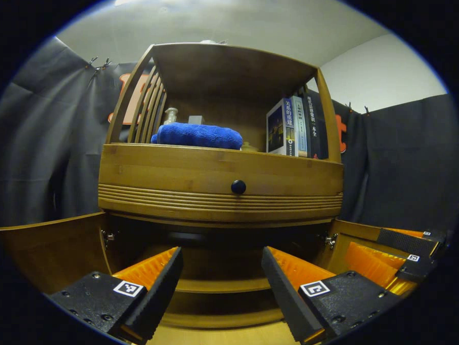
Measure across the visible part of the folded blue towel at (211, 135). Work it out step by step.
Physical span ~ 17.0 cm
Edges: (157, 132), (242, 138)
Apparent span = sqrt((242 - 157)**2 + (138 - 132)**2) = 85 px
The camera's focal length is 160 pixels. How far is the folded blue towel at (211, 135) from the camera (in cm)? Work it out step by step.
Distance = focal length * physical span / apparent span = 160 * 17.0 / 85 = 32.0 cm
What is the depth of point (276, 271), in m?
0.094
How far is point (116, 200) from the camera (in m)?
0.246
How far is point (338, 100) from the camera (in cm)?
91.4
